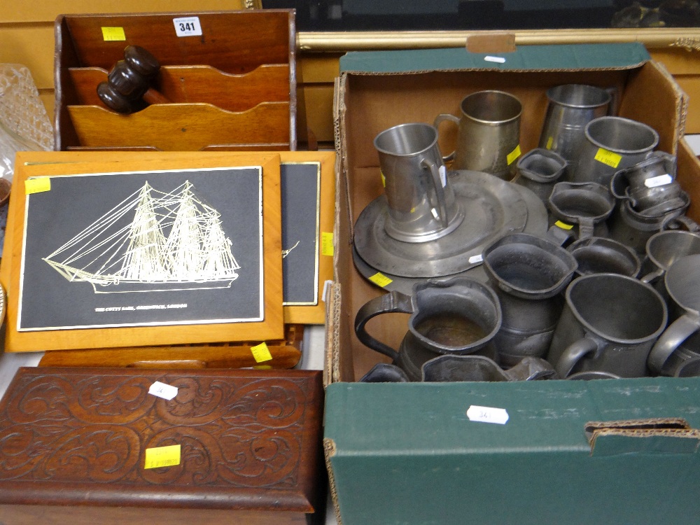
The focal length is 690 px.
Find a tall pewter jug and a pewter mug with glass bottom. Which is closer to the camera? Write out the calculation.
Tall pewter jug: pixel (416, 184), depth: about 70.3 cm
Pewter mug with glass bottom: pixel (436, 322), depth: about 62.7 cm
Compare the depths: 62.7 < 70.3
Answer: pewter mug with glass bottom
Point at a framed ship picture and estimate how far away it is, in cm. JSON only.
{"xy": [145, 251], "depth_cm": 71.5}
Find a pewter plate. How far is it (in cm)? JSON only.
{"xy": [477, 267], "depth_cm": 70.5}
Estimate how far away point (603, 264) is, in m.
0.639
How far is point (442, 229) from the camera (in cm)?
74.2
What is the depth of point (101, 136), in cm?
83.3
